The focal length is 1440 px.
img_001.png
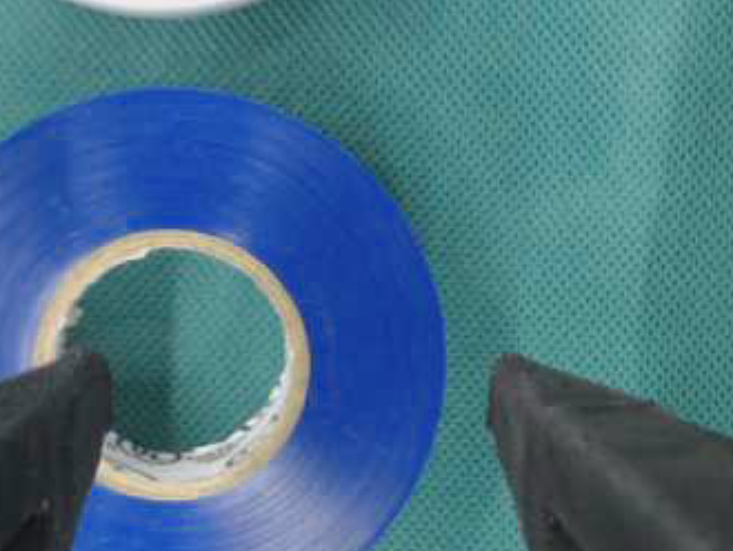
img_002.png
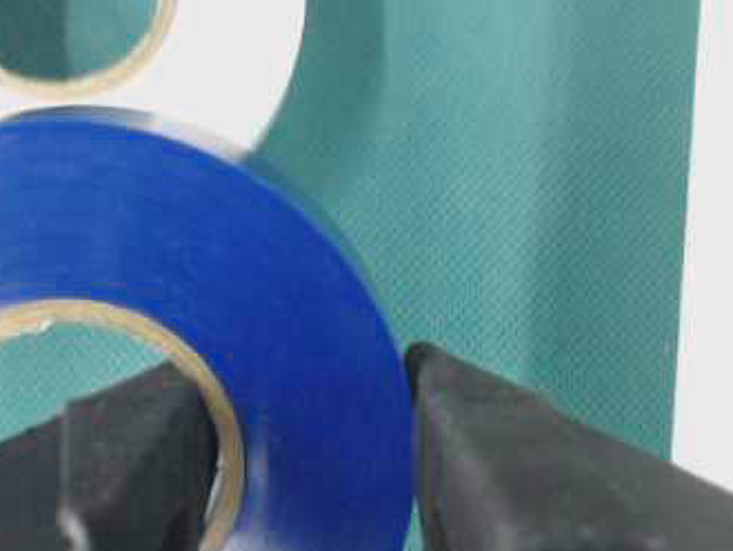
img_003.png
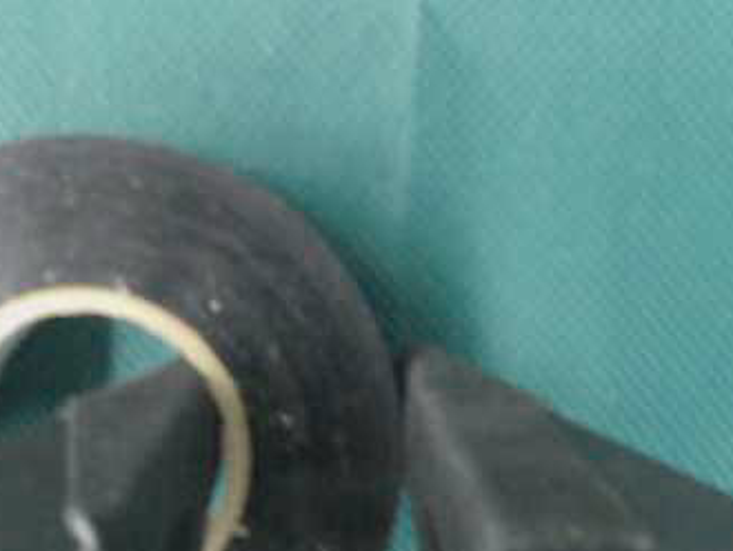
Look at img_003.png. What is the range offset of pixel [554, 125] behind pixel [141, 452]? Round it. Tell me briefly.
Roughly 6 cm.
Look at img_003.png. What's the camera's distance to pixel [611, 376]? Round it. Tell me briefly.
Looks like 17 cm.
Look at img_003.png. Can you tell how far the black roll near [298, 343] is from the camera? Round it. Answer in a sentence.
The camera is 15 cm from the black roll near [298, 343].
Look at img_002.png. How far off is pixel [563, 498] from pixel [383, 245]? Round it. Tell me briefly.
~14 cm
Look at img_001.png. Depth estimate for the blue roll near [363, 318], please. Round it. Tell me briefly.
Approximately 20 cm.
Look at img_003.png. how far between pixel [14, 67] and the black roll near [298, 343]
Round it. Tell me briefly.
Estimated: 5 cm.
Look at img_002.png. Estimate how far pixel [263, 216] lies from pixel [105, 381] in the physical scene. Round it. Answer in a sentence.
My estimate is 11 cm.
